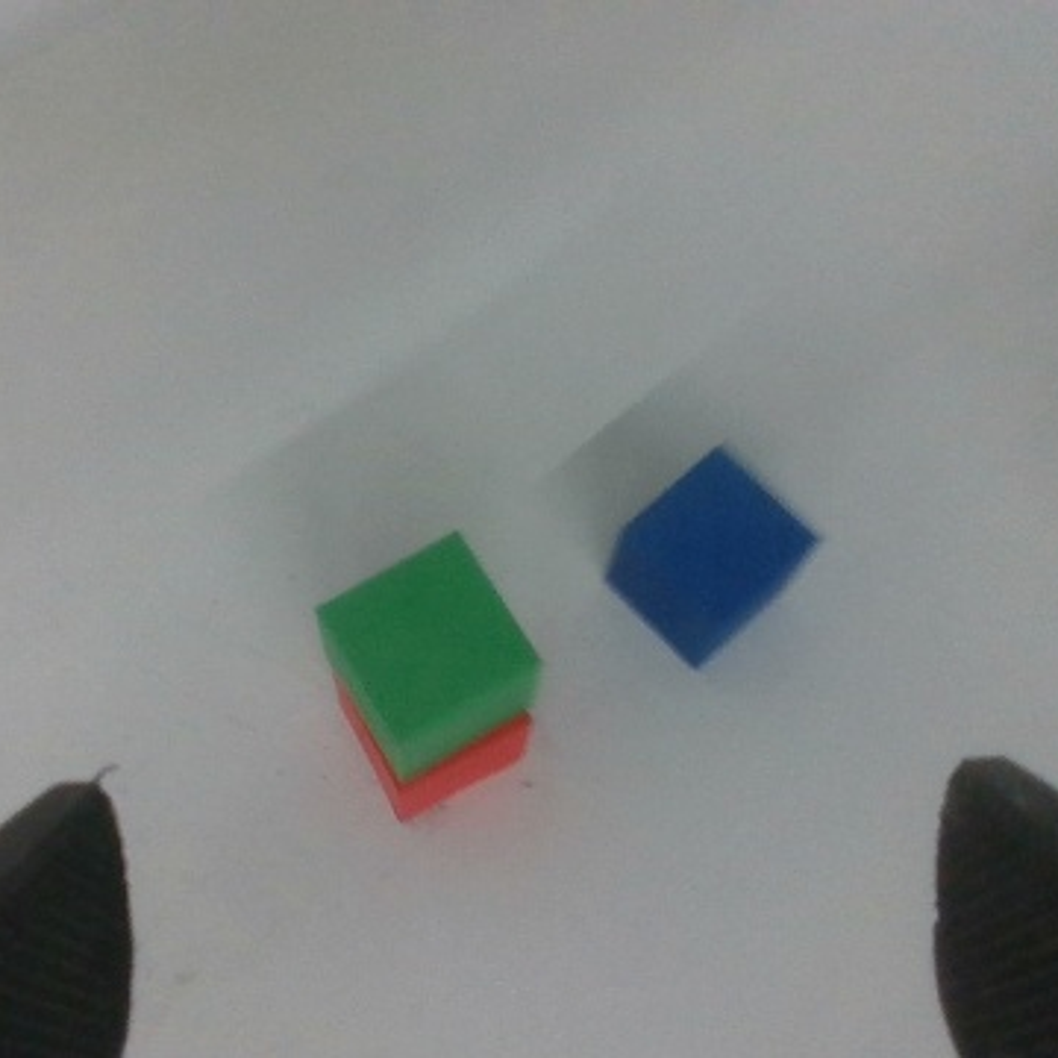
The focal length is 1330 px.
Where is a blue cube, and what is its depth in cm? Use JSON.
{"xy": [712, 545], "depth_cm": 45.7}
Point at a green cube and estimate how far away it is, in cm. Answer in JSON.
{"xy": [433, 656], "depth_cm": 38.6}
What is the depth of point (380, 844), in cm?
46.7
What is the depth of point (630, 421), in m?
0.53
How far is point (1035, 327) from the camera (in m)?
0.55
